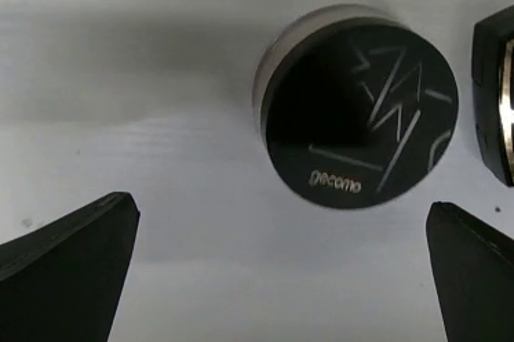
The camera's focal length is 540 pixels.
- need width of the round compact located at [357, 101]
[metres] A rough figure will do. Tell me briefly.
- Measured across, the round compact located at [357, 101] comes to 0.06 m.
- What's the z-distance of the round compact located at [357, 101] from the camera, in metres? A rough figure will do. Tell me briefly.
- The distance between the lens and the round compact located at [357, 101] is 0.16 m.
